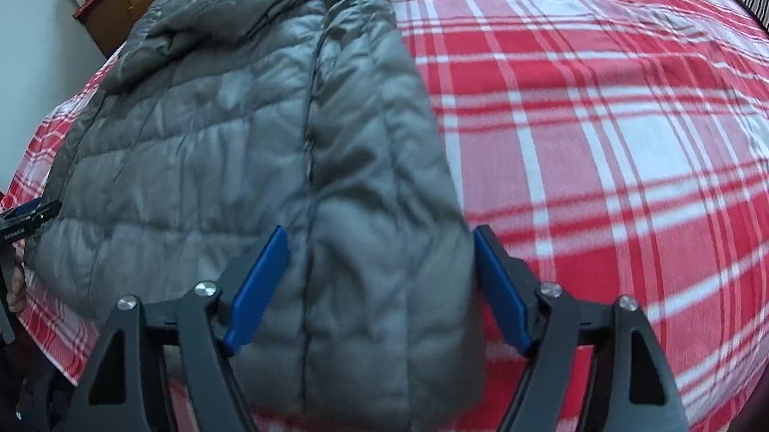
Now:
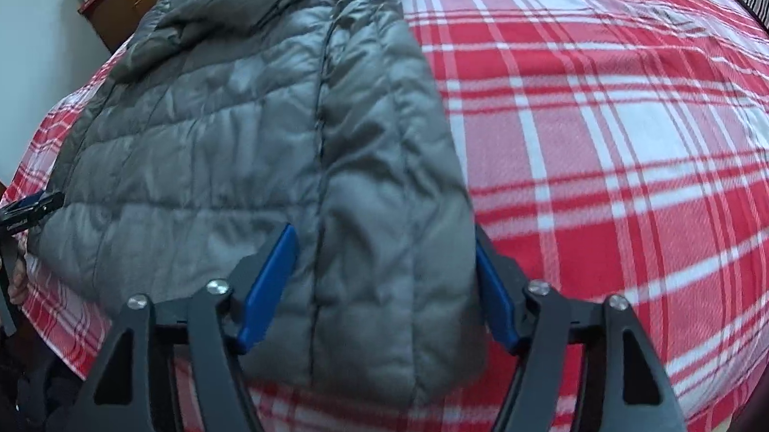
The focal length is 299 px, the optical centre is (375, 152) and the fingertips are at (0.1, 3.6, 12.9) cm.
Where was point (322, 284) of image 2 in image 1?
[312, 315]
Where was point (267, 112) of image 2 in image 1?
[255, 130]
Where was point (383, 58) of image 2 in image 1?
[374, 74]
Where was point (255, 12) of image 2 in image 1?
[245, 22]
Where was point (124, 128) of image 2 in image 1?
[115, 142]
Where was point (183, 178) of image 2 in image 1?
[173, 198]
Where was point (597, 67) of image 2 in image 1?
[598, 78]
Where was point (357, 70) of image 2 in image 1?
[347, 88]
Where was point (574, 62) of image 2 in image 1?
[574, 74]
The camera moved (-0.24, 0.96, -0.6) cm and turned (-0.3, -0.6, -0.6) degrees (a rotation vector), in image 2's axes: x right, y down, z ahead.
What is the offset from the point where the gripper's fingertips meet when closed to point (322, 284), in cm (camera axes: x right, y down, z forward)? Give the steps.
Match in image 1: (312, 315)
Lens distortion: too large to triangulate
Depth by eye ≈ 10.0 cm
Right of the camera ≈ -1.9 cm
Down from the camera ≈ 4.8 cm
From the fingertips = (right, down, depth) − fingertips = (-1.9, 4.8, 10.0) − (0.1, 3.6, 12.9) = (-2.0, 1.2, -2.9) cm
Would the fingertips close on that exact spot? maybe
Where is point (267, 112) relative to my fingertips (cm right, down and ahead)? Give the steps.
Match in image 1: (255, 130)
Lens distortion: too large to triangulate
Depth by eye ≈ 16.4 cm
Right of the camera ≈ -6.2 cm
Down from the camera ≈ -2.4 cm
From the fingertips = (right, down, depth) − fingertips = (-6.2, -2.4, 16.4) − (0.1, 3.6, 12.9) = (-6.3, -6.0, 3.5) cm
Would the fingertips close on that exact spot? no
